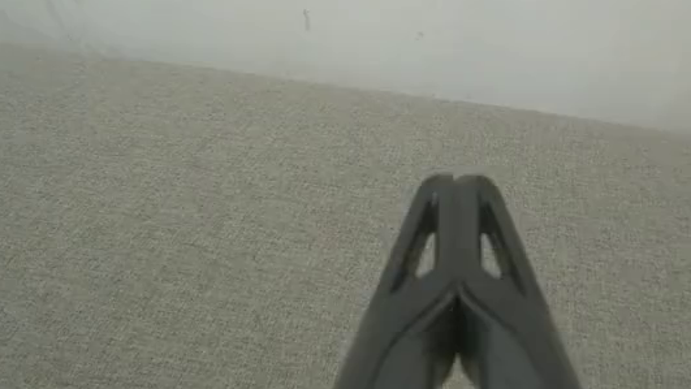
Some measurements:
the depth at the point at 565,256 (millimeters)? 324 mm
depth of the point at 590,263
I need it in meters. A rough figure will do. 0.32 m
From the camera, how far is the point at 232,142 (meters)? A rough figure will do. 0.41 m
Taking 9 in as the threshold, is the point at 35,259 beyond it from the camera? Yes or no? yes
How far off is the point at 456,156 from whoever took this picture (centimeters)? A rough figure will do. 40 cm
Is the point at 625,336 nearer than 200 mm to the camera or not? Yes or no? no
